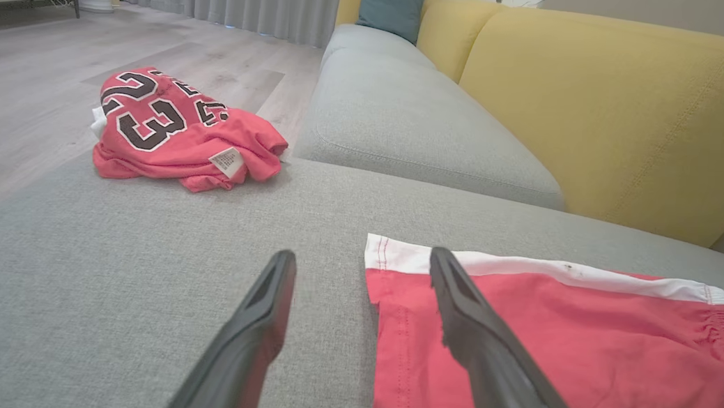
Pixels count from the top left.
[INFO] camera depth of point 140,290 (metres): 0.220
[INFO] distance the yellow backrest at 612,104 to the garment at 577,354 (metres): 0.684
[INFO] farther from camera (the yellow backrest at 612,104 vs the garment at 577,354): yellow backrest
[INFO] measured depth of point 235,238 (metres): 0.279
